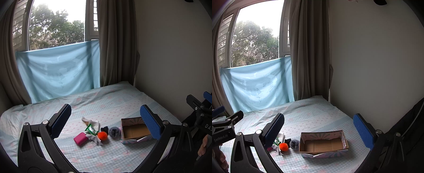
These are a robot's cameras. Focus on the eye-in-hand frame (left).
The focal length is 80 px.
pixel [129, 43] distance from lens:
1.052 metres.
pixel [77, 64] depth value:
1.053 metres.
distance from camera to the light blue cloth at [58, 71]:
0.965 metres.
